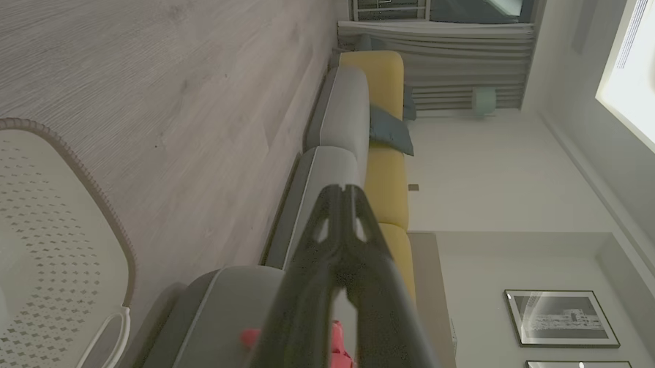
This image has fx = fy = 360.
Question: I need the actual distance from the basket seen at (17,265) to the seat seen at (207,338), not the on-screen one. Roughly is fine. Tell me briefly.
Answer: It's about 35 centimeters.

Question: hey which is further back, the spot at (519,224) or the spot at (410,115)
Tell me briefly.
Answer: The spot at (410,115) is deeper.

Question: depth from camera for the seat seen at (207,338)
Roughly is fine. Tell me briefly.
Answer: About 72 centimeters.

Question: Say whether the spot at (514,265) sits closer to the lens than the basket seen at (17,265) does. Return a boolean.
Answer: False

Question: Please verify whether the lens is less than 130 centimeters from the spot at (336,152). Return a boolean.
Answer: False

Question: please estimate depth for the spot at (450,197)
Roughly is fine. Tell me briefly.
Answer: Maybe 308 centimeters.

